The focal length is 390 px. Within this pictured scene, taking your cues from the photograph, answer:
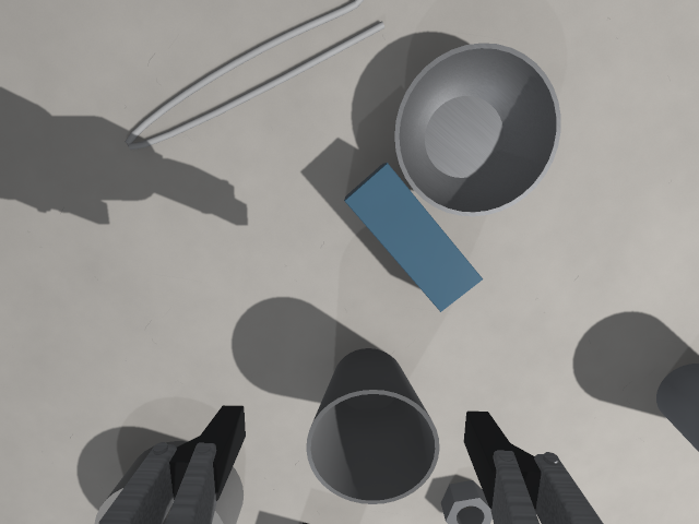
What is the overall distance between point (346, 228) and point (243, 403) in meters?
0.182

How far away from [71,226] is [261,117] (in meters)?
0.177

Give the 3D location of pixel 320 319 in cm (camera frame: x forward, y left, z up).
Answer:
(32.7, 2.4, -4.8)

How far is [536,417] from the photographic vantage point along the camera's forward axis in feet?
1.136

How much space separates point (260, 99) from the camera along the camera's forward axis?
0.287 meters

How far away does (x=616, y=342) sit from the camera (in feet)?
1.078

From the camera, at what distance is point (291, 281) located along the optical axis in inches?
12.58

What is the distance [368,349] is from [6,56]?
0.349 meters

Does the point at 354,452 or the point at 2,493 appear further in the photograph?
the point at 2,493

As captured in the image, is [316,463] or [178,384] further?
[178,384]

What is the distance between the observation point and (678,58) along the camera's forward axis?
0.910ft

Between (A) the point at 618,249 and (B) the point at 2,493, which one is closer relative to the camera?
(A) the point at 618,249

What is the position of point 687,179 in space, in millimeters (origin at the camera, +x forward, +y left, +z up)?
(297, -257, 63)

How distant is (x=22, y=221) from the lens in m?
0.311

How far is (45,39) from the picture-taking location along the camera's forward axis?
28.0 centimetres

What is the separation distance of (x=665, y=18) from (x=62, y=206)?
0.465m

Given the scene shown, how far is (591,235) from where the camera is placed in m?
0.308
